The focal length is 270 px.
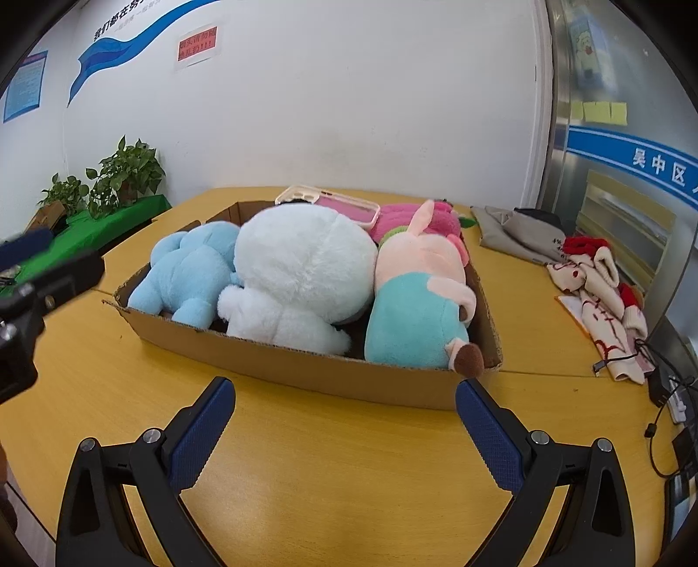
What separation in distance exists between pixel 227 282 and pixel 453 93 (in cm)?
92.8

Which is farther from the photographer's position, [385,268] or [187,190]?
[187,190]

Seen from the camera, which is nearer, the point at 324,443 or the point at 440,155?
the point at 324,443

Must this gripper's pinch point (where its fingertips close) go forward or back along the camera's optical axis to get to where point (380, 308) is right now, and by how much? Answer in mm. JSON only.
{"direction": "forward", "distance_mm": 100}

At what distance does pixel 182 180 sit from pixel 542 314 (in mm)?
1439

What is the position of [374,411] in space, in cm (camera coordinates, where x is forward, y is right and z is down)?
(24.6, 2.9, 10.9)

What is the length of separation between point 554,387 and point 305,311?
324mm

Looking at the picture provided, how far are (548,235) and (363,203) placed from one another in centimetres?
58.0

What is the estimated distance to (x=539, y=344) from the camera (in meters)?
0.318

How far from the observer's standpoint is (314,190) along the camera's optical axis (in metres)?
0.407

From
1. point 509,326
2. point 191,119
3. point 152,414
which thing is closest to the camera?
point 152,414

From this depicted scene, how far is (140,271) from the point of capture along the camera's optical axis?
289 millimetres

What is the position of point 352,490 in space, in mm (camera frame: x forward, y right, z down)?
(181, 6, 157)

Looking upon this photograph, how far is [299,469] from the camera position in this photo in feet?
0.637

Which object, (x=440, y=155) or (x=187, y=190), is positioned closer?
(x=440, y=155)

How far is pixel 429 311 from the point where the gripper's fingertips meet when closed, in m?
0.100

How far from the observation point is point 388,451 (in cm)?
21.2

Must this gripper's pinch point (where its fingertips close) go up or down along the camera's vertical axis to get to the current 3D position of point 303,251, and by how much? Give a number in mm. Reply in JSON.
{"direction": "up", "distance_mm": 79}

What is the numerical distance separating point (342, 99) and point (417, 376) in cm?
94.5

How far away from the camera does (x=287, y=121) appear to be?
823 millimetres

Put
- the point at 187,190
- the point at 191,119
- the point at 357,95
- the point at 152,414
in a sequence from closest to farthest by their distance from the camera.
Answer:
the point at 152,414 < the point at 357,95 < the point at 191,119 < the point at 187,190

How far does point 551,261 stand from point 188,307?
0.733 metres

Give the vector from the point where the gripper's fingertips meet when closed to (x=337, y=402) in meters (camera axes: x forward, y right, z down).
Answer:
(0.124, -0.010, 0.064)

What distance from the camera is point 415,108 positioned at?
2.370 feet

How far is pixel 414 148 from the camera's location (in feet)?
2.663

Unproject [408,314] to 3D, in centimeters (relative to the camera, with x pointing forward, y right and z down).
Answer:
(20.6, 4.9, 1.1)

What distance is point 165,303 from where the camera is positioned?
26.5cm
